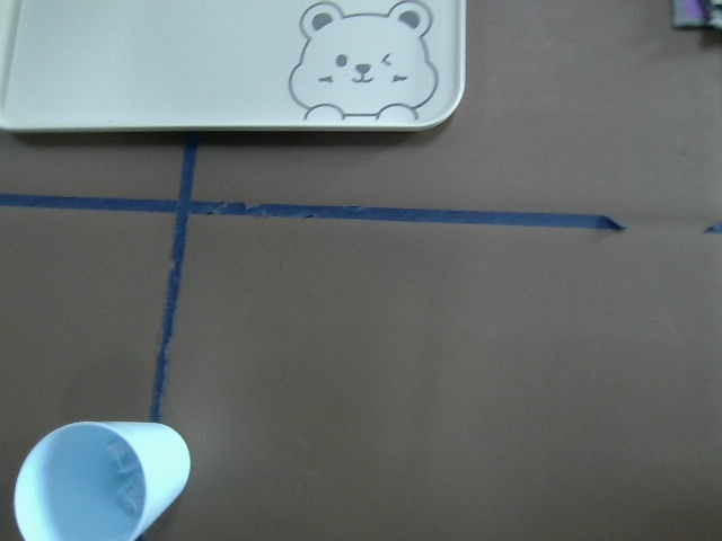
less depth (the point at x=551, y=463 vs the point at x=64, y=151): the point at x=551, y=463
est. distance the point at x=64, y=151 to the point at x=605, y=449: 45.3cm
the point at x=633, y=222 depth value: 36.6cm
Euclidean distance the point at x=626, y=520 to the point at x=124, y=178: 42.9cm
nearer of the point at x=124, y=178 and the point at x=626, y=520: the point at x=626, y=520
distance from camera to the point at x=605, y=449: 34.4cm
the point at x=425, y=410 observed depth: 35.7cm
